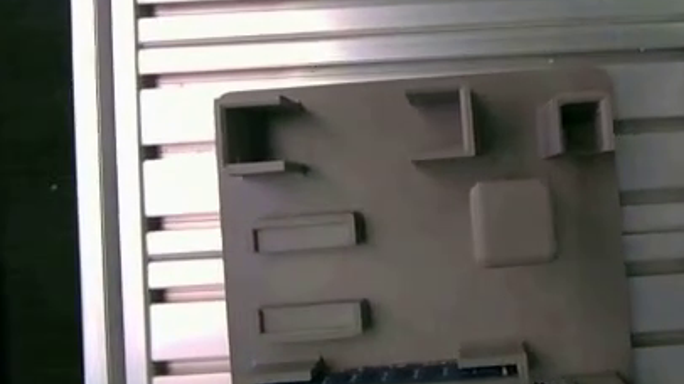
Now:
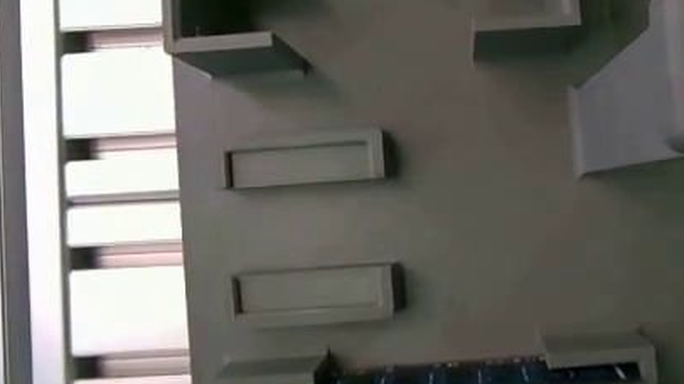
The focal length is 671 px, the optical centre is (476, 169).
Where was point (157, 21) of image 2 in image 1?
[207, 139]
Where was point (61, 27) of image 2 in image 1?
[142, 143]
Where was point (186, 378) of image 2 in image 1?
[227, 374]
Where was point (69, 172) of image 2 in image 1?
[149, 239]
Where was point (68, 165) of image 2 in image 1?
[148, 234]
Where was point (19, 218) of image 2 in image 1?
[116, 269]
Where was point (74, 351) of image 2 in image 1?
[153, 357]
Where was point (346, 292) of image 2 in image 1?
[331, 319]
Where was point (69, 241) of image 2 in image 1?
[149, 285]
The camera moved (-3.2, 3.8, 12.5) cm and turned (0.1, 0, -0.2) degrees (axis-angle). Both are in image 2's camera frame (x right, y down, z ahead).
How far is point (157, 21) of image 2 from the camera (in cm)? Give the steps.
Match in image 1: (207, 139)
Lens distortion: small
Without the rotation = (207, 139) rotated by (-0.1, 0, 0.2) degrees = (207, 139)
Shift in y = 139 - 21 = 118 px
Pixels from centre = 139 - 169 = -30 px
Depth = (focal length · move down - pixels from centre · move ahead) / shift = (671 · 3.8 - (-30) · 12.5) / 118 = (2549.8 - (-375)) / 118 = 2924.8 / 118 = 24.8 cm
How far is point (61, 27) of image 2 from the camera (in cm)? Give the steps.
Match in image 1: (142, 143)
Lens distortion: small
Without the rotation = (142, 143) rotated by (-0.1, 0, 0.2) degrees = (142, 143)
Shift in y = 143 - 27 = 116 px
Pixels from centre = 143 - 169 = -26 px
Depth = (focal length · move down - pixels from centre · move ahead) / shift = (671 · 3.8 - (-26) · 12.5) / 116 = (2549.8 - (-325)) / 116 = 2874.8 / 116 = 24.8 cm
